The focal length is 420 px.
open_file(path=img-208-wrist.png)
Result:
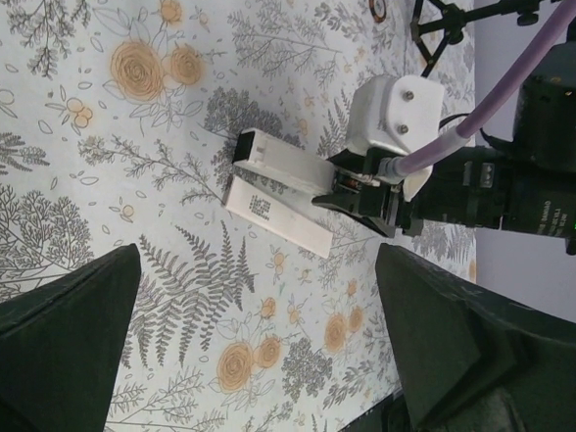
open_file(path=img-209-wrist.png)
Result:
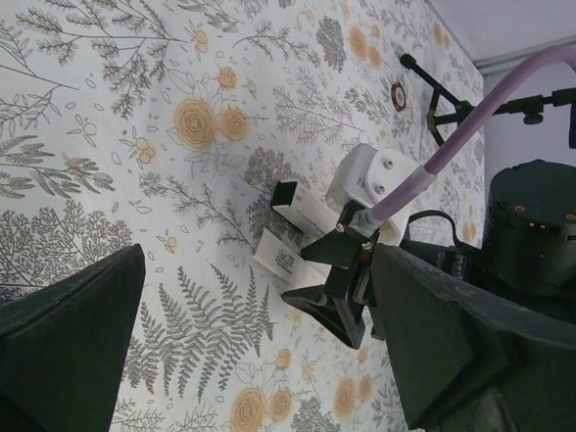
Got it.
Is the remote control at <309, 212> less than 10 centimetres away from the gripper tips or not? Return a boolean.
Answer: False
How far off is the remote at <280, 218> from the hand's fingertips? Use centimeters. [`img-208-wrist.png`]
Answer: 23.5 centimetres
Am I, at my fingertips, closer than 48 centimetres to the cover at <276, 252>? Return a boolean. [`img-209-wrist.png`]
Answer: True
